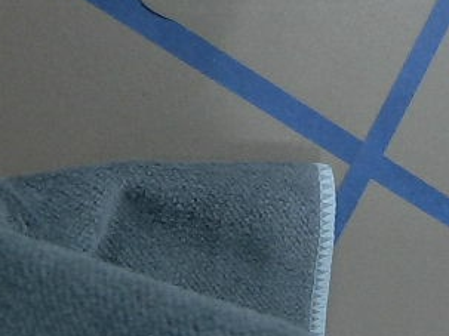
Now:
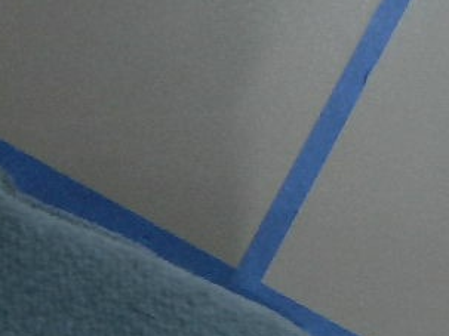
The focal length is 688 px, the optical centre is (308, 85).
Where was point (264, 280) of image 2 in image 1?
[386, 153]
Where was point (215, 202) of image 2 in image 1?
[345, 83]
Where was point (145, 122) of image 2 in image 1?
[288, 11]
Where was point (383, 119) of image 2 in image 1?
out of view
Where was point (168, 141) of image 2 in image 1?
[307, 28]
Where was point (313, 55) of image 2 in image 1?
out of view
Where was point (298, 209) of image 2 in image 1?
[413, 93]
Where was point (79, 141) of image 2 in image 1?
[236, 25]
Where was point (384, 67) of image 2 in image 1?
out of view
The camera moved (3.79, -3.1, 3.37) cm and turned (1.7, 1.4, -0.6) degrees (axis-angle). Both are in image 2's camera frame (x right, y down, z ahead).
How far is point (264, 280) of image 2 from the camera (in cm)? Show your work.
Match in image 1: (386, 153)
Lens distortion: small
With the camera's turn undone = (386, 153) rotated by (-1.7, -1.4, 0.6) degrees = (368, 174)
Shift in y = 174 - 280 = -106 px
Pixels from centre = 174 - 85 = 89 px
Depth = (focal length * move down - pixels from centre * move ahead) / shift = (688 * (-3.1) - 89 * 3.37) / (-106) = (-2132.8 - 299.93) / (-106) = -2432.73 / (-106) = 23.0 cm
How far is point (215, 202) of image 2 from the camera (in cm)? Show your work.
Match in image 1: (345, 83)
Lens distortion: small
With the camera's turn undone = (345, 83) rotated by (-1.7, -1.4, 0.6) degrees = (328, 104)
Shift in x = 328 - 215 = 113 px
Pixels from centre = 328 - 308 = 20 px
Depth = (focal length * move right - pixels from centre * move ahead) / shift = (688 * 3.79 - 20 * 3.37) / 113 = (2607.52 - 67.4) / 113 = 2540.12 / 113 = 22.5 cm
